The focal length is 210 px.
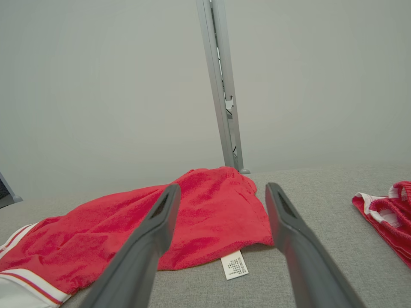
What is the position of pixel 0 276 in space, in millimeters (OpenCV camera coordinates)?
(-239, 143, 247)

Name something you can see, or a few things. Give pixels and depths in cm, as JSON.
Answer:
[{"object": "label", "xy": [234, 264], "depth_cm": 23.3}]

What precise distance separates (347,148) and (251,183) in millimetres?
459

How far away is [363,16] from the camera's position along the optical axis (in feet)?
1.70

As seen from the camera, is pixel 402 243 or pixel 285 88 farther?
pixel 285 88

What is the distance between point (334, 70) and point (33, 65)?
945mm

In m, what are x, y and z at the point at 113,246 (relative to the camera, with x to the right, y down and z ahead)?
(-0.109, 0.111, 0.258)

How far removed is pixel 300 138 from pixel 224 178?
386 mm

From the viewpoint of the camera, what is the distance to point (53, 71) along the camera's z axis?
70.7 centimetres

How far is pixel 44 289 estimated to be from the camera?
0.767ft

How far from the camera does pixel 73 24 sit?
64.5 centimetres

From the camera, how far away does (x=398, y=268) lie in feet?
0.63

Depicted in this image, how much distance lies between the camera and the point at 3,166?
900 millimetres

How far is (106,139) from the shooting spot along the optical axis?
0.78 m

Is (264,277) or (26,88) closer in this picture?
(264,277)

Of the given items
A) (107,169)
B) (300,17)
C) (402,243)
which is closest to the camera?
(402,243)

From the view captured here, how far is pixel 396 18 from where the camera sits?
0.50 metres

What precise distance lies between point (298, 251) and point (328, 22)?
0.68 m
